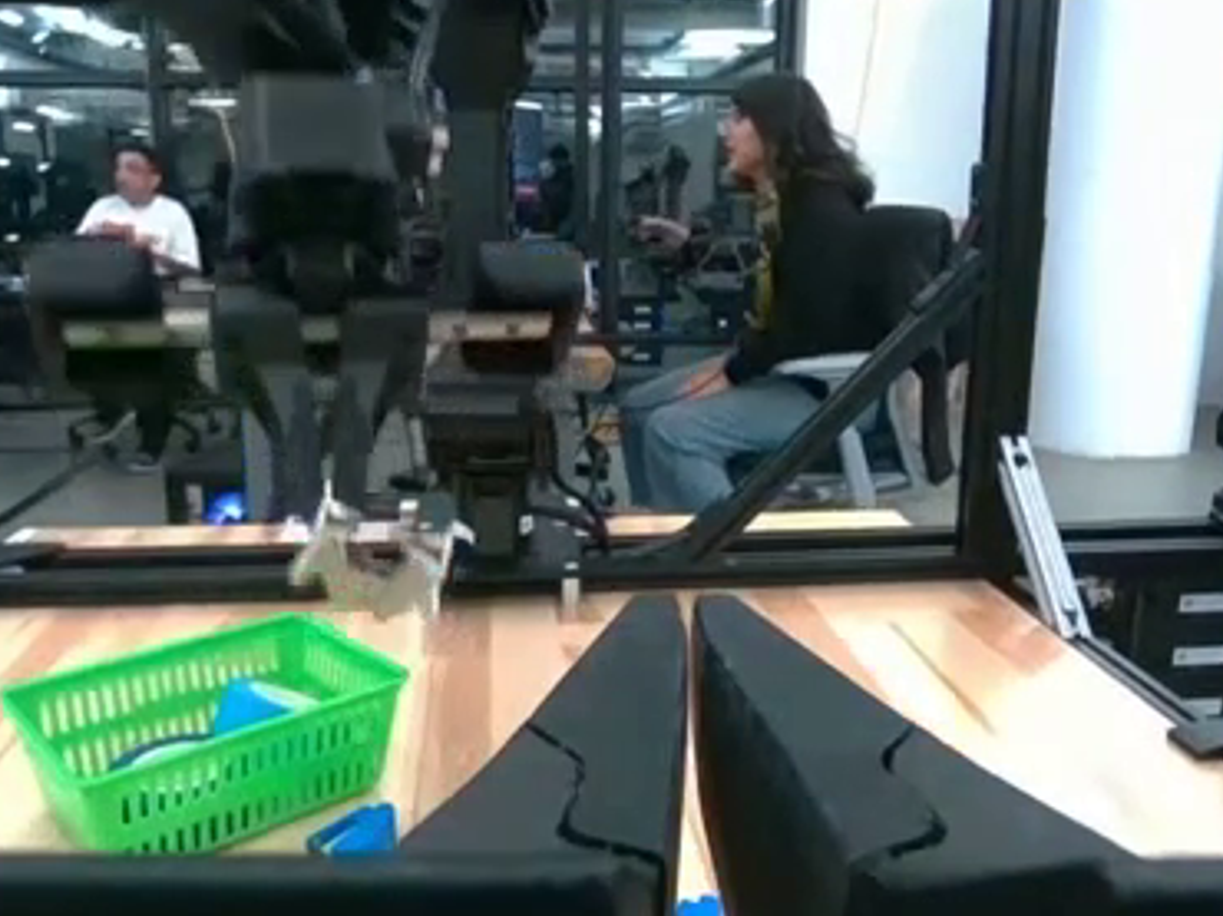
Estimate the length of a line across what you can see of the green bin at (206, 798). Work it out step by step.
Physical size ~ 14.8 cm
Opposite edges: (42, 785), (397, 693)
Apparent size = sqrt((397 - 42)**2 + (785 - 693)**2) = 367 px
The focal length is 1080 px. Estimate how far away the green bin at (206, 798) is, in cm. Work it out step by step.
Depth = focal length * physical size / apparent size = 1080 * 14.8 / 367 = 43.6 cm
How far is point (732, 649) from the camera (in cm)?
9.0
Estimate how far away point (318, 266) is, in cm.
36.8
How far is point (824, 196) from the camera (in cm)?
231.5
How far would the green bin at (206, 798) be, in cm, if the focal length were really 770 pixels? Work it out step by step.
Depth = focal length * physical size / apparent size = 770 * 14.8 / 367 = 31.1 cm
